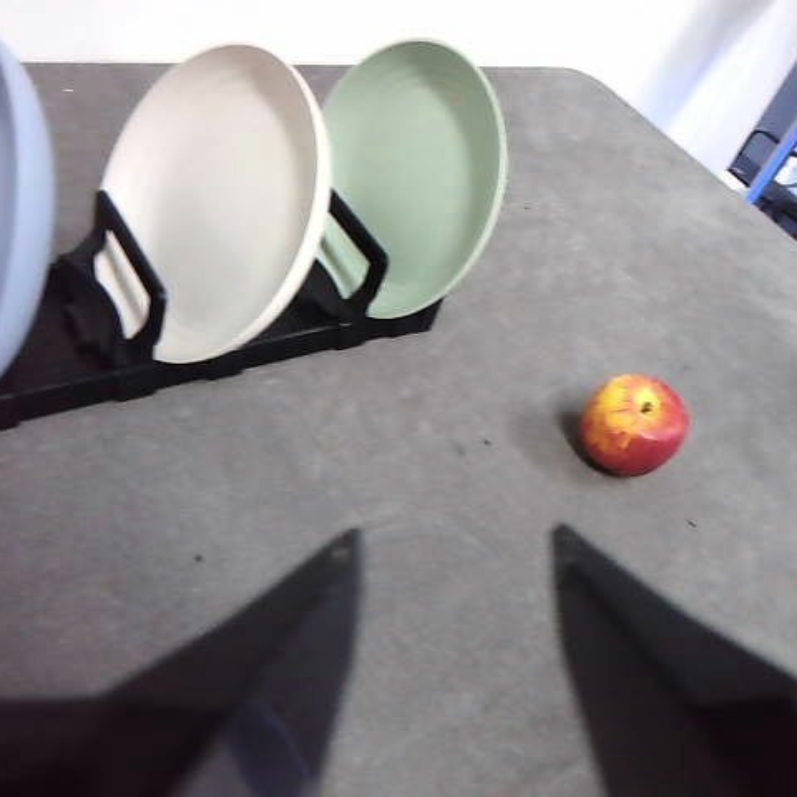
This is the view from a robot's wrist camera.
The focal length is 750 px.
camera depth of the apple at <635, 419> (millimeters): 536
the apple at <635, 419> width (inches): 3
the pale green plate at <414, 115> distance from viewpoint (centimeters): 57
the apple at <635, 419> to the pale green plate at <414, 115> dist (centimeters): 28
